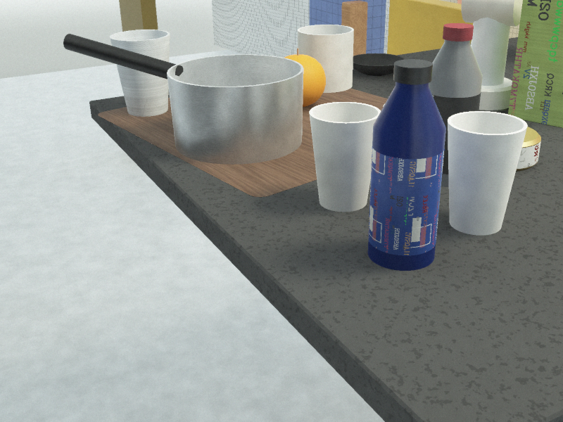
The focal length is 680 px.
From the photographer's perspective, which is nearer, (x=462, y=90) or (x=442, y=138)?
(x=442, y=138)

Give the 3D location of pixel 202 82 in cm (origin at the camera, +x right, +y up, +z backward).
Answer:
(-10.7, 17.4, -91.8)

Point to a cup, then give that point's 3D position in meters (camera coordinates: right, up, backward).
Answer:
[138, 84], at (-0.203, 0.180, -0.966)

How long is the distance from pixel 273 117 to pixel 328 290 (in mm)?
306

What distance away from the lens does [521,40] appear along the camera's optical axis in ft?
2.983

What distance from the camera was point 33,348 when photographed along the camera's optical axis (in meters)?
2.001

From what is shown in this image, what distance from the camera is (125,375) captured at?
6.176 ft

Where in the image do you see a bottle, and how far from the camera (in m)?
(406, 171), 0.542 m

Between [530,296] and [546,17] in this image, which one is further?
[546,17]

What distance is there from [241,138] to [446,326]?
0.380 m

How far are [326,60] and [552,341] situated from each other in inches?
26.76

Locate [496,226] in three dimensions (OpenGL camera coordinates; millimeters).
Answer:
(202, -15, -637)

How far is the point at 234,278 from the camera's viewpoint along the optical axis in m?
2.343

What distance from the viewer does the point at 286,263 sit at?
1.955ft

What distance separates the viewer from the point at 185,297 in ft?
7.334

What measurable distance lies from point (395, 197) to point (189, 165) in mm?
332

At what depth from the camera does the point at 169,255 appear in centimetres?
249.7

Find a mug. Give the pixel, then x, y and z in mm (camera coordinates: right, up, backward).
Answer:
(330,53), at (77, 248, -1063)

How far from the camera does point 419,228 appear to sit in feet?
1.851

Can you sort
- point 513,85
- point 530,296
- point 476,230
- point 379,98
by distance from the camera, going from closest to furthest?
point 530,296, point 476,230, point 513,85, point 379,98
